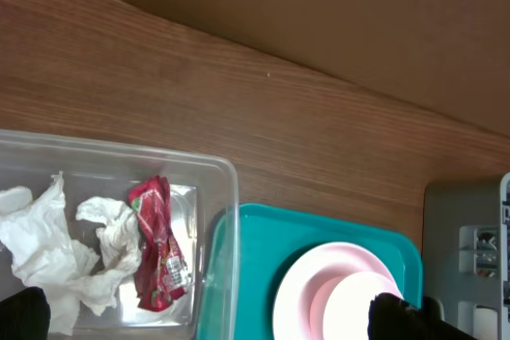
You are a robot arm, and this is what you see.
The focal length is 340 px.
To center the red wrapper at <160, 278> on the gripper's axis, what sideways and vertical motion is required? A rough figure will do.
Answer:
You'd move 5 cm left and 16 cm down.
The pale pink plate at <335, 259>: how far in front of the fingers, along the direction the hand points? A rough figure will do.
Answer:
About 27 cm.
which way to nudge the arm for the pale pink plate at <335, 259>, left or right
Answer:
Should be right.
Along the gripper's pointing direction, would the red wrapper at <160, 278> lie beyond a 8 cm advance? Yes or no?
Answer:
Yes.
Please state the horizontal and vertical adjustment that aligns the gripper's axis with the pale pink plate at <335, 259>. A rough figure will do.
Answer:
Go 16 cm right and 20 cm down.
